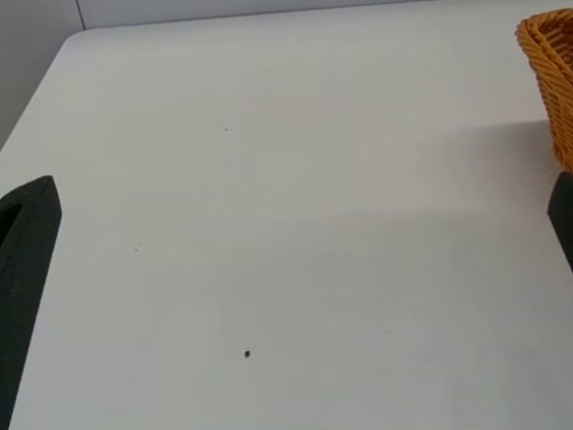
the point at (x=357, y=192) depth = 47.1 centimetres
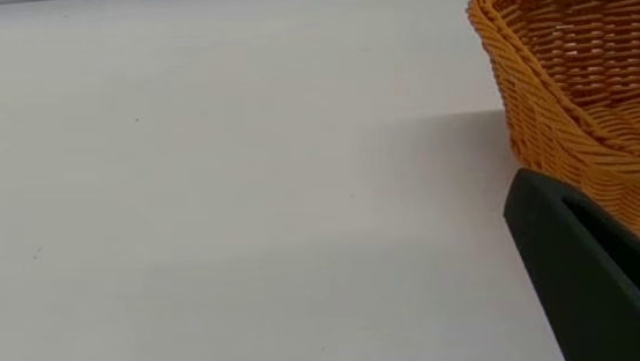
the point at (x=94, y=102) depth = 55.1 centimetres
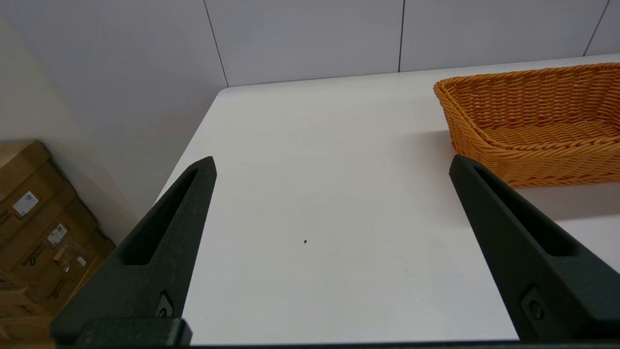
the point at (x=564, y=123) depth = 48.4 centimetres
